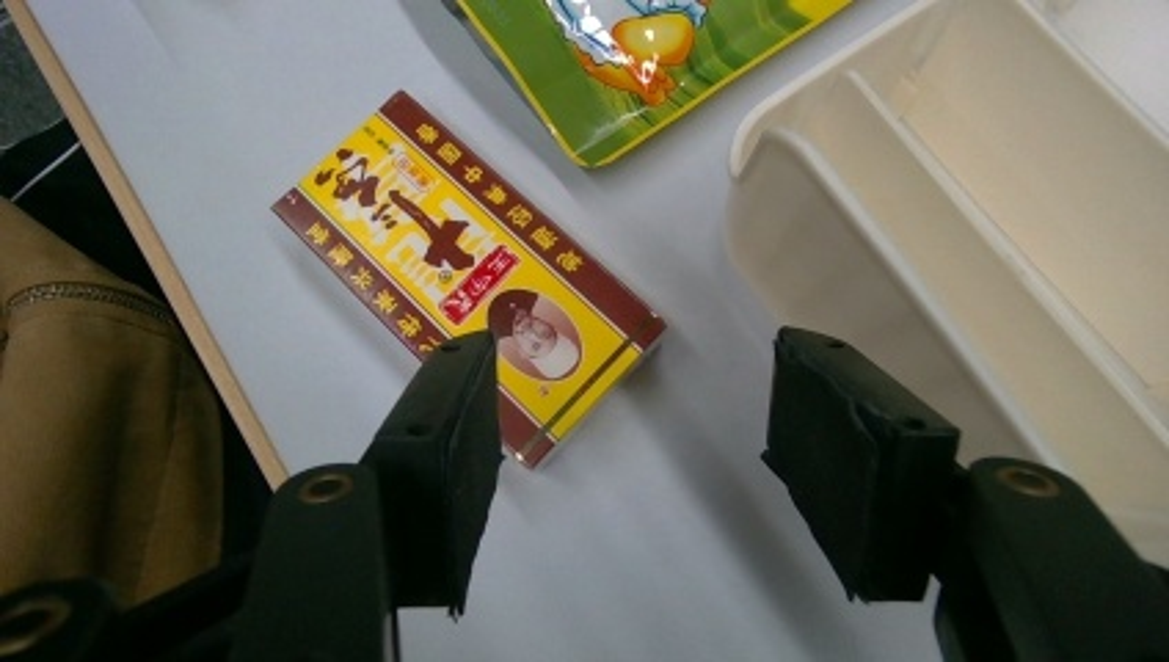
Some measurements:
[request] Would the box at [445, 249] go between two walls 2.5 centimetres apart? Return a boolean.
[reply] False
